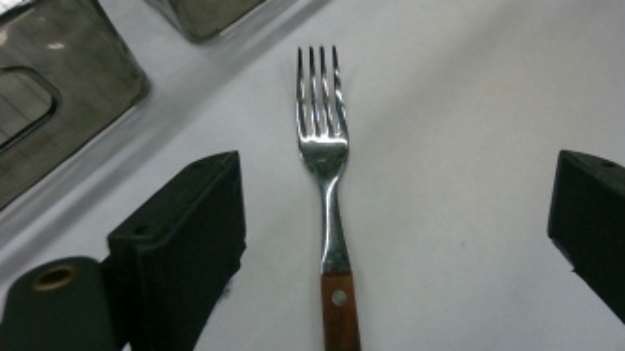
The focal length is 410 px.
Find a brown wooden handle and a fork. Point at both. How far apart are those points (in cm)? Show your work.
Brown wooden handle: pixel (340, 306), depth ≈ 16.4 cm
Fork: pixel (323, 134), depth ≈ 20.0 cm
Difference across the image ≈ 7.1 cm
Depth difference = 20.0 − 16.4 = 3.6 cm
Straight-line distance = √(difference across the image² + depth difference²) = √(7.1² + 3.6²) = 8.0 cm
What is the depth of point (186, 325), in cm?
7.2
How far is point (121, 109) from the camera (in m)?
0.187
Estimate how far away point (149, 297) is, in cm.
6.4
